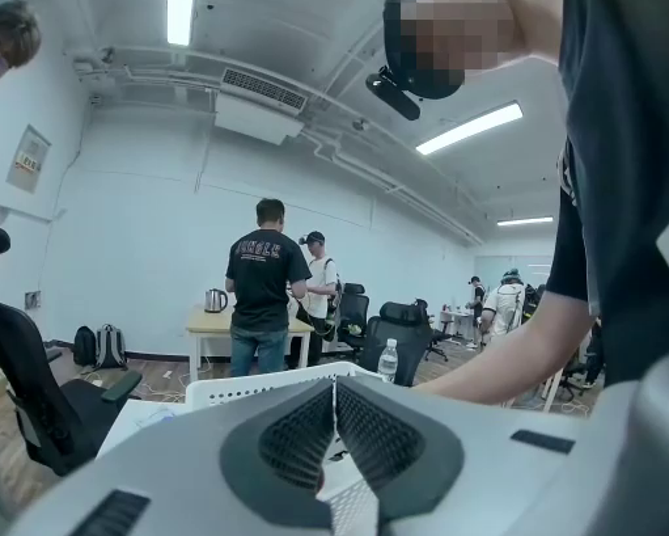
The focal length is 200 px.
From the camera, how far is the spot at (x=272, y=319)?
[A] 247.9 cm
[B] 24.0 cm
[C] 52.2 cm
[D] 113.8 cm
[D]
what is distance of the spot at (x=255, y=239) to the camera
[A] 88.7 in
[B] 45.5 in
[B]
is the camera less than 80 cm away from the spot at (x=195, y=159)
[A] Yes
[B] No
[B]
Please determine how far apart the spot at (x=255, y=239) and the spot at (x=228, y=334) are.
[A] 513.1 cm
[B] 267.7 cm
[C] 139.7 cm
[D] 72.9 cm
[D]
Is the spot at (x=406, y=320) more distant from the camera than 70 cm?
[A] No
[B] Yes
[B]
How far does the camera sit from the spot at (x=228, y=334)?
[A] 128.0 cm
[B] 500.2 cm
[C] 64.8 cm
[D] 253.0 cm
[A]
